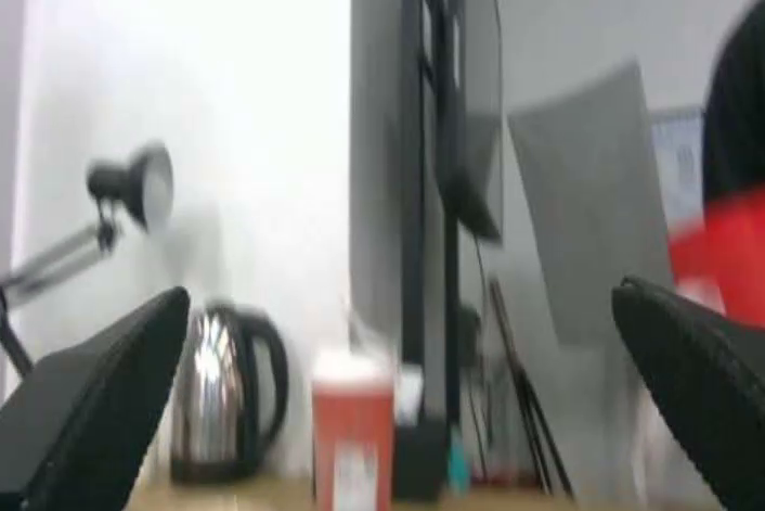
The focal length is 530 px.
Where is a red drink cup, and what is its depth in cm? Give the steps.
Pixel: (353, 385)
Edge pixels: (316, 488), (390, 488)
Span in pixels = 390 - 316 = 74 px
Actual span ≈ 6.6 cm
Distance = focal length · actual span / span in pixels = 530 · 6.6 / 74 = 47.3 cm
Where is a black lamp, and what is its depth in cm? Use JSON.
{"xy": [140, 184], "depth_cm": 88.2}
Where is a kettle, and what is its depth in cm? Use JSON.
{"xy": [220, 442], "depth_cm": 89.4}
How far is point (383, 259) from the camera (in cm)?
116.1
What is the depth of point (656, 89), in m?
2.786
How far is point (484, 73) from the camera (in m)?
1.222
